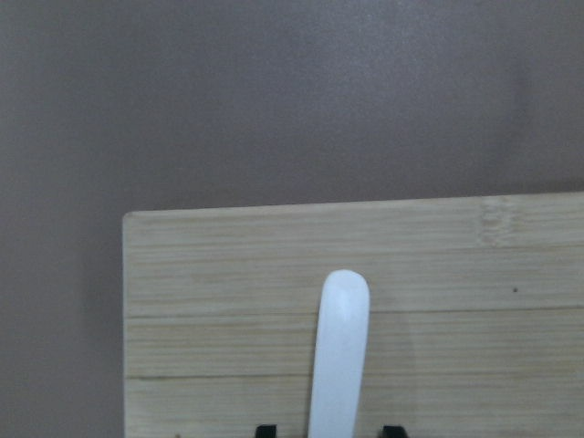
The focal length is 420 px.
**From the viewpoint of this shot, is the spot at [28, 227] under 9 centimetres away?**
No

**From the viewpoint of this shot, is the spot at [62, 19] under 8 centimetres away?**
No

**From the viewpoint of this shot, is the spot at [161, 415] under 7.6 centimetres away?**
No

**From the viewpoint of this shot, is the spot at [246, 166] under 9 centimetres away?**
No

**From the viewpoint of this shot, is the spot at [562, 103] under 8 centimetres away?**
No

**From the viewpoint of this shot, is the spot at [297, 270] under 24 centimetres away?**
Yes

